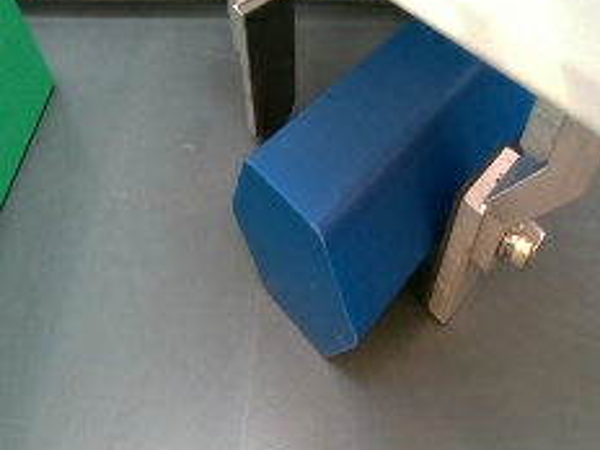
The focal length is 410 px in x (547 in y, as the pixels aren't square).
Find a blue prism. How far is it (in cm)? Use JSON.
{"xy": [337, 210], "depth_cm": 9.2}
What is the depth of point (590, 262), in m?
0.138
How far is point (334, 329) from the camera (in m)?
0.108
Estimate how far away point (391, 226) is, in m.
0.104
